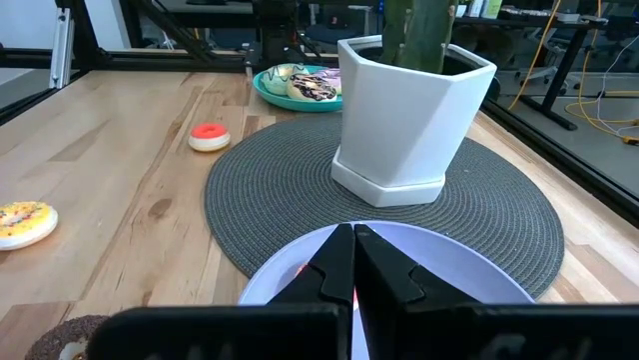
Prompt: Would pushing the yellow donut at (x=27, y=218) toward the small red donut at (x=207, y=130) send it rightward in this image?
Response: yes

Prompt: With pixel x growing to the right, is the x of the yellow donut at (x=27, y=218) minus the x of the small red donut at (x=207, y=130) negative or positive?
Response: negative

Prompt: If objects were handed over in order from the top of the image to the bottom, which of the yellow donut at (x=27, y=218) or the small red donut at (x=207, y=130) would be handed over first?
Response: the small red donut

